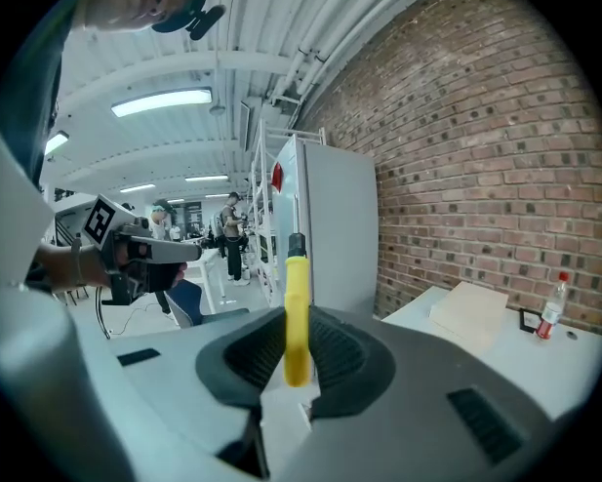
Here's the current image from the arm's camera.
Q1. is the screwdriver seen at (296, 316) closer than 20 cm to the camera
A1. Yep

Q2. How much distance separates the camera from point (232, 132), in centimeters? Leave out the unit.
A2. 222.9

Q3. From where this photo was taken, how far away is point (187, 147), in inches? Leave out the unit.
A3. 86.5

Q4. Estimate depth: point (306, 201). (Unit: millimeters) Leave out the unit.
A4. 660

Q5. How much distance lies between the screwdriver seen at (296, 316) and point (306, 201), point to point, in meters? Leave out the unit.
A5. 0.603

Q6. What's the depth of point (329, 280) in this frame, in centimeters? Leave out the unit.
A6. 75.7

